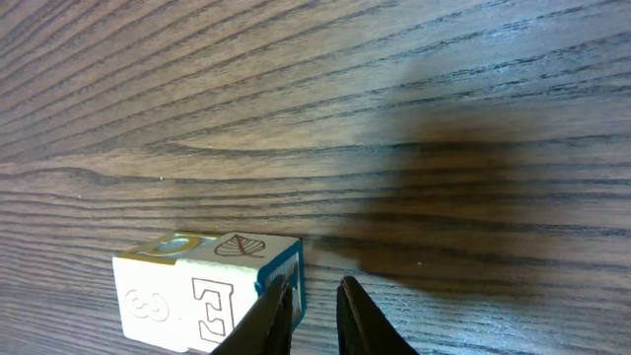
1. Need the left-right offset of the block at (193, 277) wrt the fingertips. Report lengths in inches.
1.4 left
